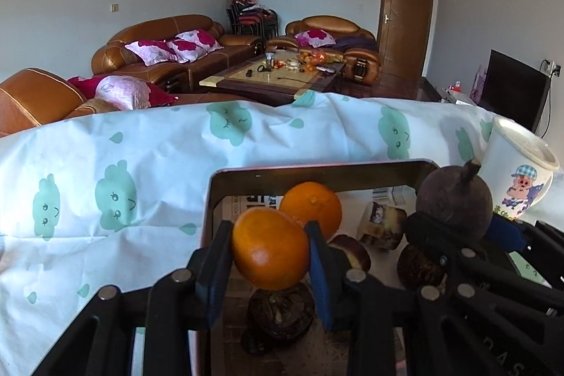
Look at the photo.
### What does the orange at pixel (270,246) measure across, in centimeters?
about 3.2 cm

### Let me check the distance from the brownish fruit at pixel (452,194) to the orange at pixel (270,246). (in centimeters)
about 9.5 cm

